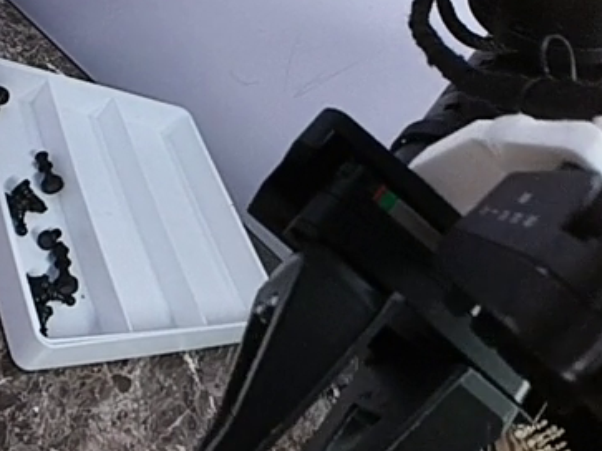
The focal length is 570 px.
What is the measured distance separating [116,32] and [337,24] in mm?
265

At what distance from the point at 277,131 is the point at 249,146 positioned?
0.134ft

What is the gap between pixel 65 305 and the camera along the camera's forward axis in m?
0.388

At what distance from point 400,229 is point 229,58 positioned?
562mm

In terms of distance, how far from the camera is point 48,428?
0.328 metres

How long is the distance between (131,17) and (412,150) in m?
0.571

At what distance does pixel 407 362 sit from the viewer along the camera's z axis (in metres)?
0.133

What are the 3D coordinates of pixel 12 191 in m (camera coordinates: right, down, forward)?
(-0.229, -0.028, 0.412)

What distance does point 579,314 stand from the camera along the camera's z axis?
0.163ft

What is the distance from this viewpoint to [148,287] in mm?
474

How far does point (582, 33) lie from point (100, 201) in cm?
43.8

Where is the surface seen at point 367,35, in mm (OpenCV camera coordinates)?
(76, -212, 613)

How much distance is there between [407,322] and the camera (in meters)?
0.127

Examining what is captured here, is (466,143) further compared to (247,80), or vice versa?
(247,80)

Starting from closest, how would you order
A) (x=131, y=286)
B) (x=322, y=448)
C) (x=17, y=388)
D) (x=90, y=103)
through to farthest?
(x=322, y=448), (x=17, y=388), (x=131, y=286), (x=90, y=103)

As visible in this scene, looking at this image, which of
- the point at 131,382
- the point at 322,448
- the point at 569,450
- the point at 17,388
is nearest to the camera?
the point at 322,448

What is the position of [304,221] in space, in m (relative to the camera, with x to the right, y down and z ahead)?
(0.001, -0.001, 0.124)

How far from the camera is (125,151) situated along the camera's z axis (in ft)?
1.731

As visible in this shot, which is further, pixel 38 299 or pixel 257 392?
pixel 38 299

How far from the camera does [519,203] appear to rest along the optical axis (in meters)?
0.070

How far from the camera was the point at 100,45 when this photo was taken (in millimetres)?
647

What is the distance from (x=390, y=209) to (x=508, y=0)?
67mm

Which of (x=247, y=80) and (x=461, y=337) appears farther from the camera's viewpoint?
(x=247, y=80)
